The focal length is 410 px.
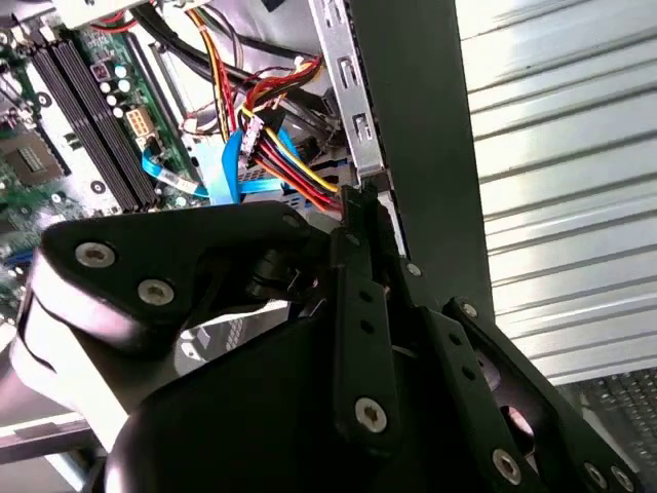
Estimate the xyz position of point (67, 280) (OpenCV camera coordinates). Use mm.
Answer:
(-42, 6, 66)

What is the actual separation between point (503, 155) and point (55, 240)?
1.144ft

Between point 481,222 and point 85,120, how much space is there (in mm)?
295

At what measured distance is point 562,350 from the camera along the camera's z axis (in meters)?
0.461

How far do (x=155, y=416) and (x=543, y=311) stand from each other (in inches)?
17.99

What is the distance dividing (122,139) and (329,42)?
230 millimetres

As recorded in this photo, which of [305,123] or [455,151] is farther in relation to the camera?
[305,123]

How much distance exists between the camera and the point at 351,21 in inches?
5.71

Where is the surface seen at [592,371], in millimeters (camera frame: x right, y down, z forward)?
(314, 150, 475)

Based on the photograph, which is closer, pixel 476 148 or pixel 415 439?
pixel 415 439

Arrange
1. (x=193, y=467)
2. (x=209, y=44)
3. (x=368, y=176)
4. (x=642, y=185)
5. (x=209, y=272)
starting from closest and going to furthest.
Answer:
(x=193, y=467) < (x=209, y=272) < (x=368, y=176) < (x=209, y=44) < (x=642, y=185)

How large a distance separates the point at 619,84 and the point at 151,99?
363 mm

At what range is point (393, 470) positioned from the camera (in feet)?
0.215

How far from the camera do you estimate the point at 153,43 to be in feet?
0.965

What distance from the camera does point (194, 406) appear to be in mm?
61

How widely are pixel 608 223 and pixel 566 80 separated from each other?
149mm

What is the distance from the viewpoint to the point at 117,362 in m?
0.069

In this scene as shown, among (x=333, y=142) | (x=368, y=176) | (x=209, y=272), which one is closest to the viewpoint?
(x=209, y=272)

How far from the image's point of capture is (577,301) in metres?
0.426

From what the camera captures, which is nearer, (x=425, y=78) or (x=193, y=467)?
(x=193, y=467)

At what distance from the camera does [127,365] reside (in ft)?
0.228

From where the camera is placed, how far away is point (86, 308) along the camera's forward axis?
0.067 meters

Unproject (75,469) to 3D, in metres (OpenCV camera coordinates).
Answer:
(-0.334, 0.299, 0.533)
